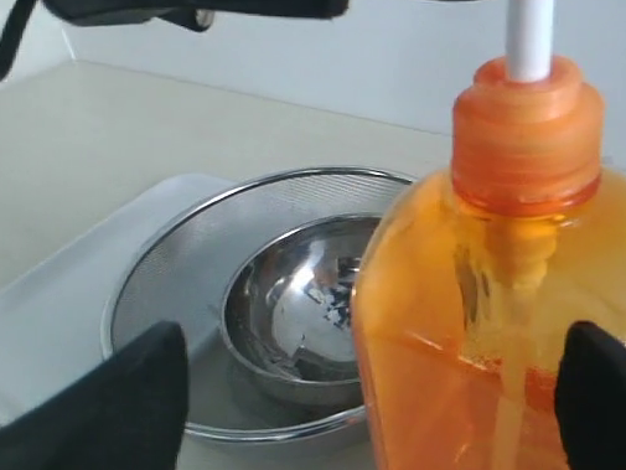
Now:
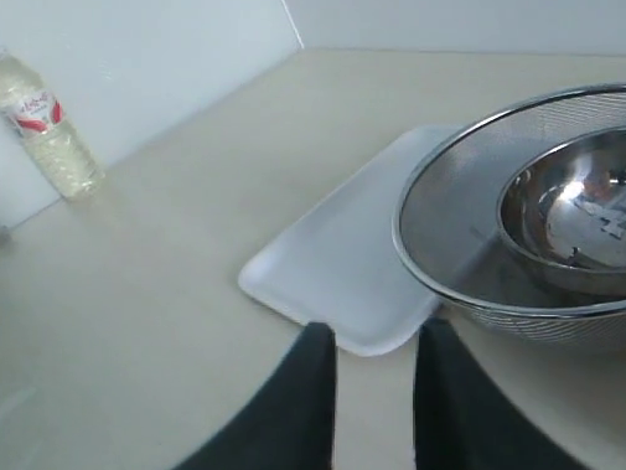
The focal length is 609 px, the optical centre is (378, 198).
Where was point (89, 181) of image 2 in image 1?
out of view
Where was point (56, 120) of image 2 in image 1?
out of view
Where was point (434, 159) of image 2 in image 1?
[167, 232]
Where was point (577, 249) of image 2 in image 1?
[304, 336]
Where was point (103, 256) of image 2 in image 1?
out of view
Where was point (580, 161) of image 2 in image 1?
[313, 247]
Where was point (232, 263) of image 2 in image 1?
out of view
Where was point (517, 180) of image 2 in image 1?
[249, 265]
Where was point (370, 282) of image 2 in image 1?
[87, 362]
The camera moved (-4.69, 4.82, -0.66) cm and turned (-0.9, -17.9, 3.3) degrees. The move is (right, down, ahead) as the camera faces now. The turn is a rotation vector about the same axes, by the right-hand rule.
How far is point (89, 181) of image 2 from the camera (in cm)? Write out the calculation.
Same point in image 1: out of view, so can't triangulate
Depth ≈ 81.7 cm
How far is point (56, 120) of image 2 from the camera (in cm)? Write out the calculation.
Same point in image 1: out of view, so can't triangulate
Depth ≈ 76.4 cm
